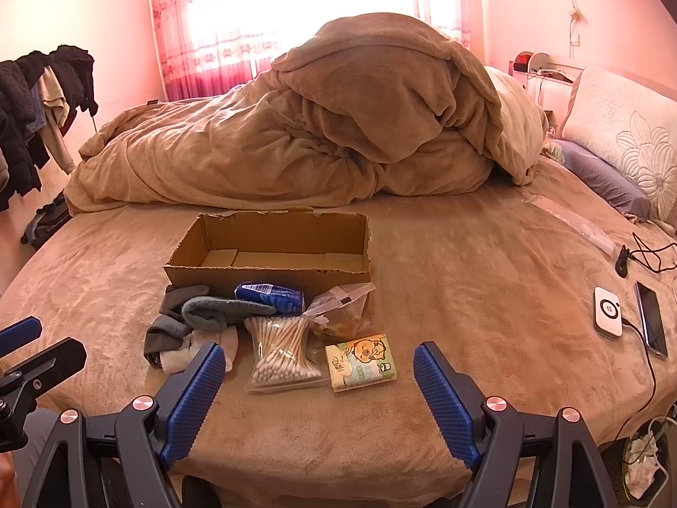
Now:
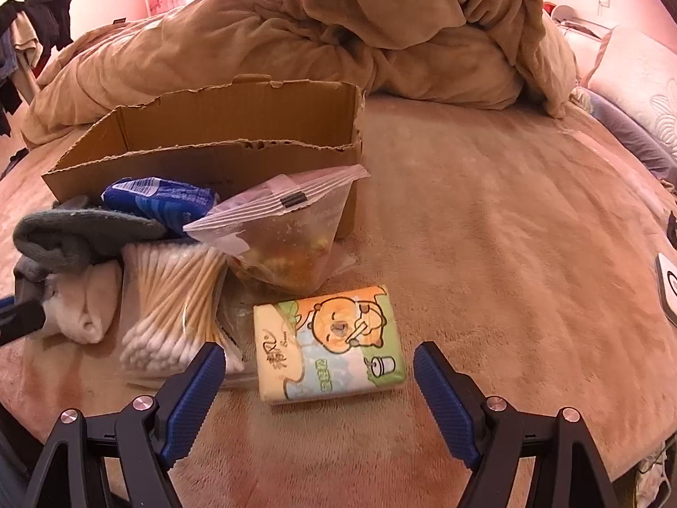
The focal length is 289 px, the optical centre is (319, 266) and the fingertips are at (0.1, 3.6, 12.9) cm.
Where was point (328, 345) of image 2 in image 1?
[361, 359]
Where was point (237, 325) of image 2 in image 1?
[312, 357]
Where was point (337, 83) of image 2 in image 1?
[354, 212]
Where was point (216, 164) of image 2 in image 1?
[300, 279]
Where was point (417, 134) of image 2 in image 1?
[406, 235]
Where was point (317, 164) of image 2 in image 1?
[352, 281]
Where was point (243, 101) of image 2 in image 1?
[295, 224]
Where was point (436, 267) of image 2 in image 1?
[412, 324]
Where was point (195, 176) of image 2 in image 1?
[287, 283]
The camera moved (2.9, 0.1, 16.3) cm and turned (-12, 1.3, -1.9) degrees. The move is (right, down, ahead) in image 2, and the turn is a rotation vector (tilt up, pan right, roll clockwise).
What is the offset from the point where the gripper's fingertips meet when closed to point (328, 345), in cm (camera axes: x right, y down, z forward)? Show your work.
Same point in image 1: (361, 359)
Lens distortion: too large to triangulate
Depth ≈ 11.8 cm
Right of the camera = (x − centre x) × depth ÷ focal length = (328 − 319) × 11.8 ÷ 289 = 0.4 cm
Down from the camera = (y − centre y) × depth ÷ focal length = (345 − 266) × 11.8 ÷ 289 = 3.2 cm
From the fingertips = (right, down, depth) − fingertips = (0.4, 3.2, 11.8) − (0.1, 3.6, 12.9) = (0.3, -0.4, -1.1) cm
Between the fingers? yes
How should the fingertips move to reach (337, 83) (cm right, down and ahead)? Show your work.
Same point in image 1: (354, 212)
Lens distortion: too large to triangulate
Depth ≈ 20.2 cm
Right of the camera ≈ 1.5 cm
Down from the camera ≈ -15.0 cm
From the fingertips = (right, down, depth) − fingertips = (1.5, -15.0, 20.2) − (0.1, 3.6, 12.9) = (1.4, -18.6, 7.3) cm
Between the fingers? no
